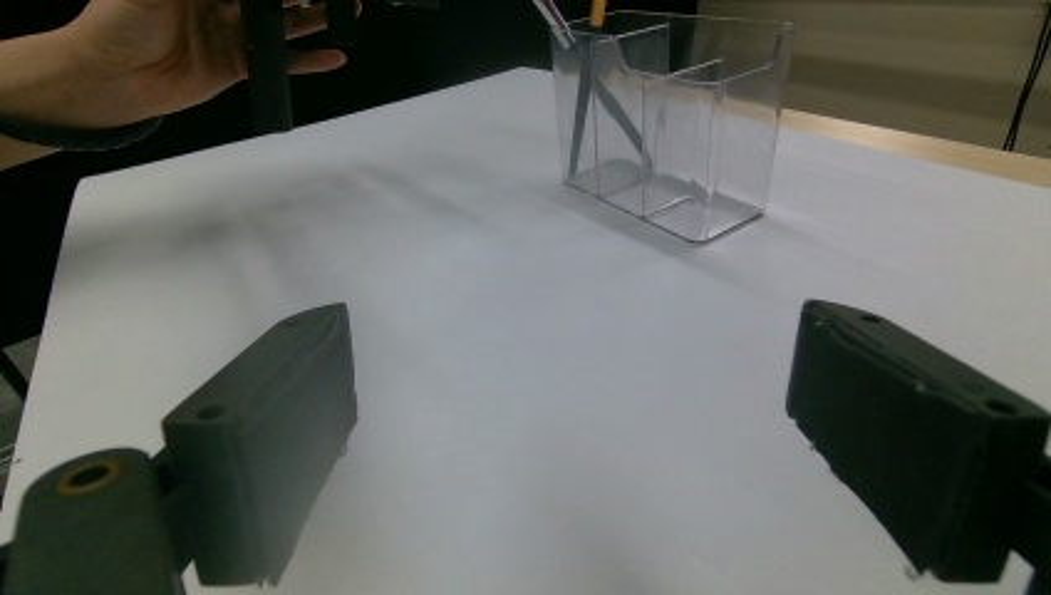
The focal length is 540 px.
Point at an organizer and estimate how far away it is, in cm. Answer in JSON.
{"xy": [670, 80], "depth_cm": 25.4}
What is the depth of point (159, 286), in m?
0.324
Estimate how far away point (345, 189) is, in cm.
41.5
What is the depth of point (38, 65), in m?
0.304
